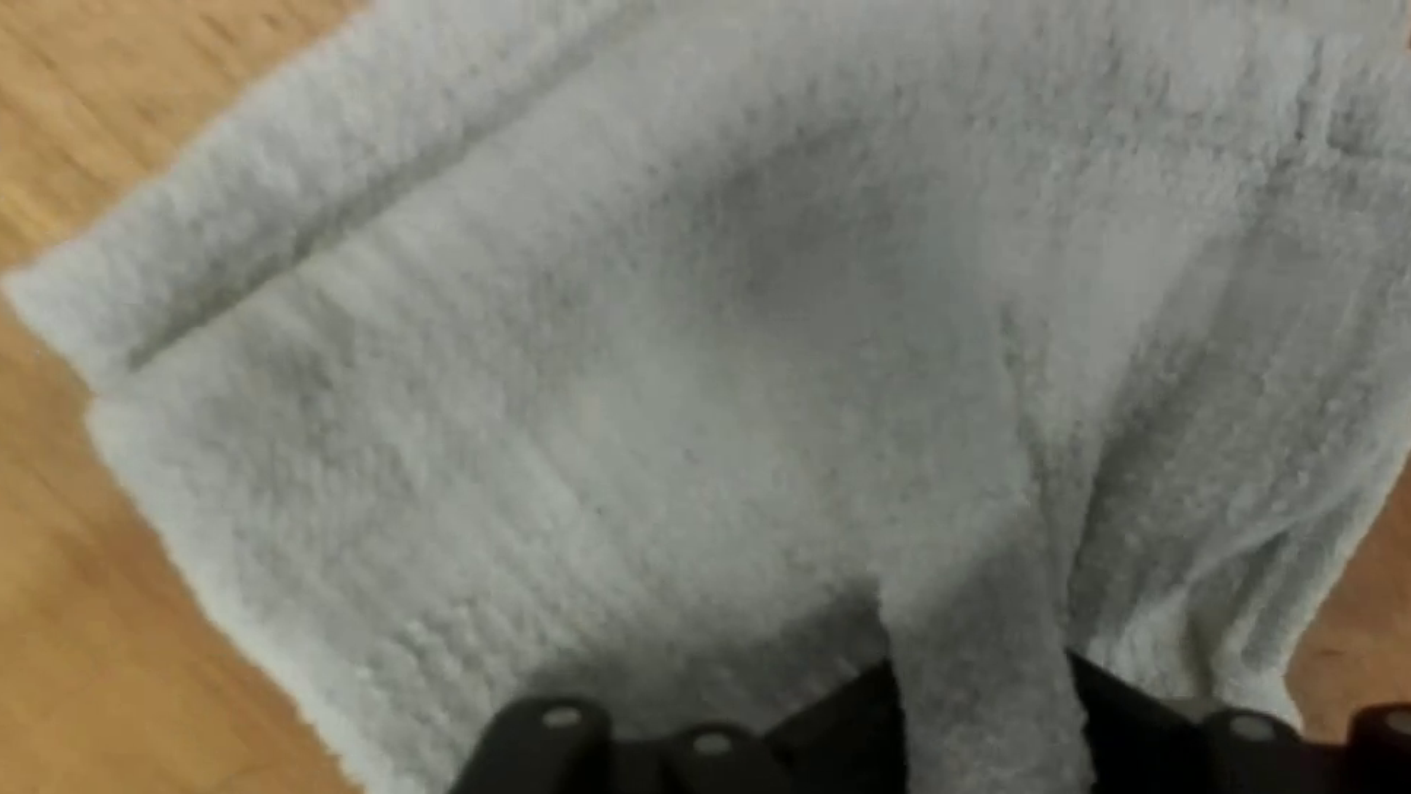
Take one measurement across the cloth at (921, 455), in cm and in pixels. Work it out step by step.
Actual span ≈ 18.4 cm
Endpoints: (102, 455), (1404, 455)
Apparent span = 1404 - 102 = 1302 px
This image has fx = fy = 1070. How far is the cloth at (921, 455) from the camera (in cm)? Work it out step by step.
Depth = focal length × actual span / apparent span = 1070 × 18.4 / 1302 = 15.1 cm
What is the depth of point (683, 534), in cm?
15.4
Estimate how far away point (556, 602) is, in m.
0.153
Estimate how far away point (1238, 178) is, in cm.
15.0
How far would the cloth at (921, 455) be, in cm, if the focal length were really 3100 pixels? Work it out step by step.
Depth = focal length × actual span / apparent span = 3100 × 18.4 / 1302 = 43.8 cm
